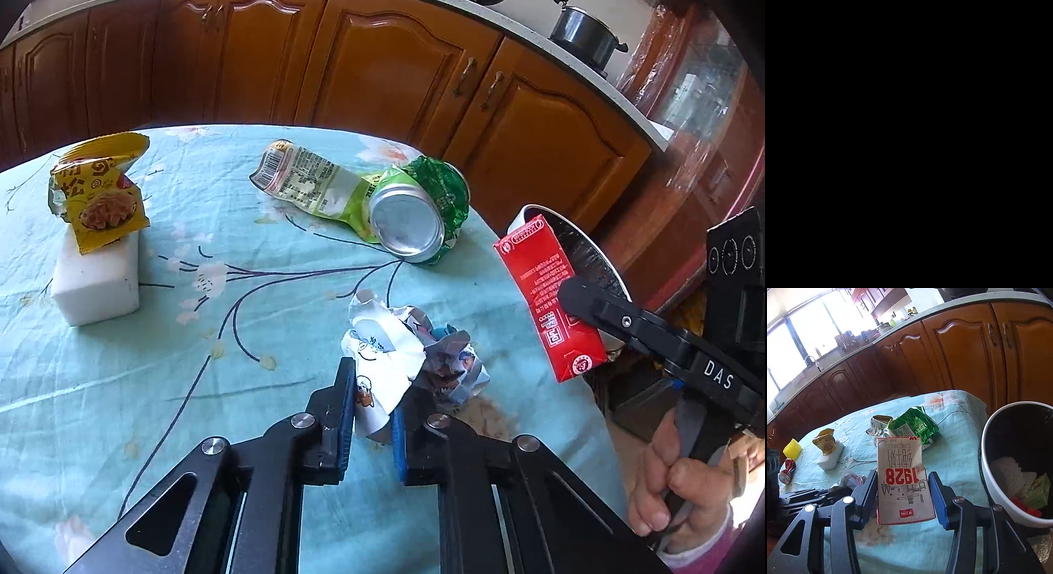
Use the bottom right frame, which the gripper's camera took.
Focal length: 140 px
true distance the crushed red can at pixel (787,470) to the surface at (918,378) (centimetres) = 110
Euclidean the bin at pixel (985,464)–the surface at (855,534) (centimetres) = 19
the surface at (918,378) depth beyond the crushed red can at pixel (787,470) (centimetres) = 79
